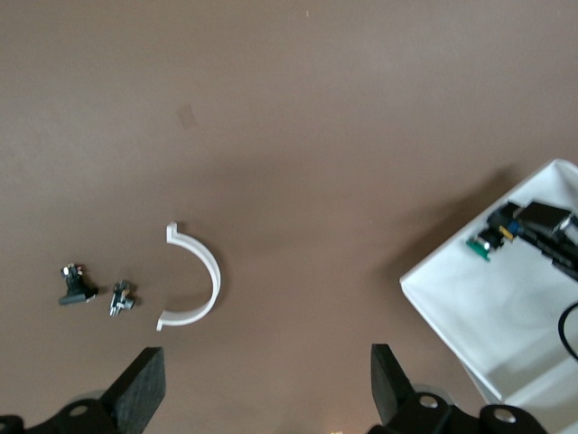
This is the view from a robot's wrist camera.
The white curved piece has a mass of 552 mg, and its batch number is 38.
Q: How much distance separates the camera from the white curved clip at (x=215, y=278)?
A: about 0.57 meters
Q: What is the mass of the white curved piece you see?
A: The white curved piece has a mass of 552 mg.
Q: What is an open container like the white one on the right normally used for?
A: Holding or storing things
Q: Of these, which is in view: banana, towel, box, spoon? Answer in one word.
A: Box
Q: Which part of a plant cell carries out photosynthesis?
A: The chloroplast
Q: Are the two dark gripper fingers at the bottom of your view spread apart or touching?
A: The gripper fingers are spread apart.
